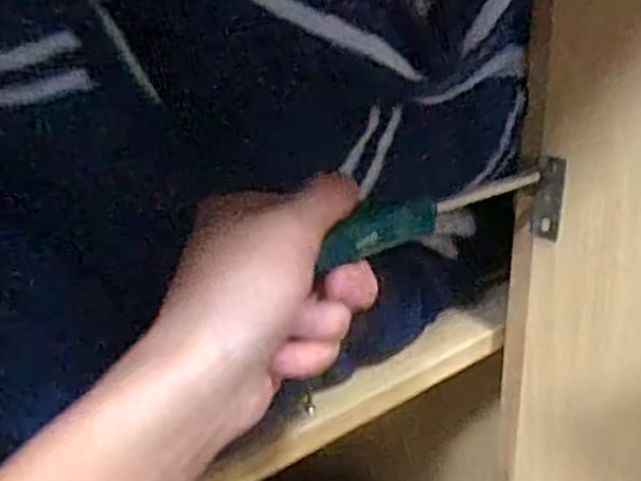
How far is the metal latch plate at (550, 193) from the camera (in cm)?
42.5
